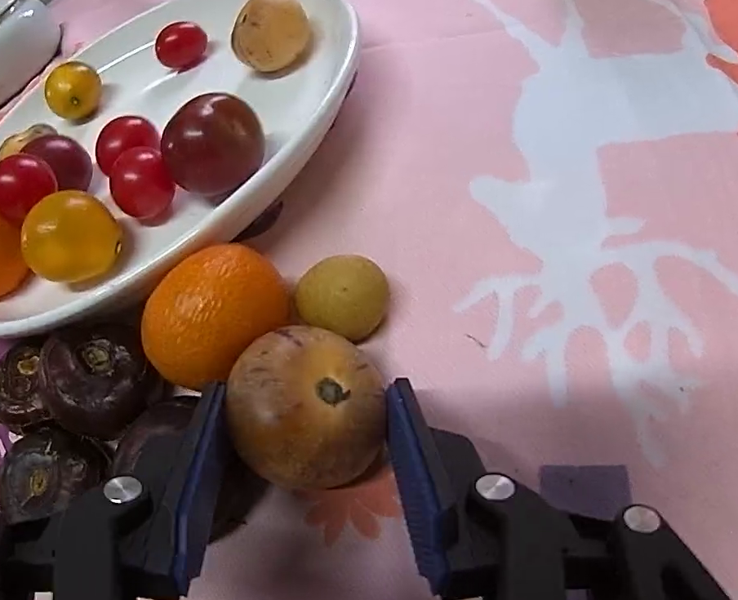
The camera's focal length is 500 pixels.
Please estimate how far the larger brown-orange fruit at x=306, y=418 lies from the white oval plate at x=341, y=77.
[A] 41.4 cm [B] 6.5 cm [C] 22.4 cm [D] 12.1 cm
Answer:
[D] 12.1 cm
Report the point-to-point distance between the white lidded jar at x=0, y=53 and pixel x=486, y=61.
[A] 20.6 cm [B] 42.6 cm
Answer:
[B] 42.6 cm
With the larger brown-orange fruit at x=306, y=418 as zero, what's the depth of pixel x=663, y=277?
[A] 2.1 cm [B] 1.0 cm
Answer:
[A] 2.1 cm
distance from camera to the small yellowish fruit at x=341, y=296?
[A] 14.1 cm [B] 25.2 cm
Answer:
[A] 14.1 cm
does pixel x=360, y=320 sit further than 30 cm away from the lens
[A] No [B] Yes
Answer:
[A] No
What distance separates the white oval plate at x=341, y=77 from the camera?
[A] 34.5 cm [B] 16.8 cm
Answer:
[B] 16.8 cm
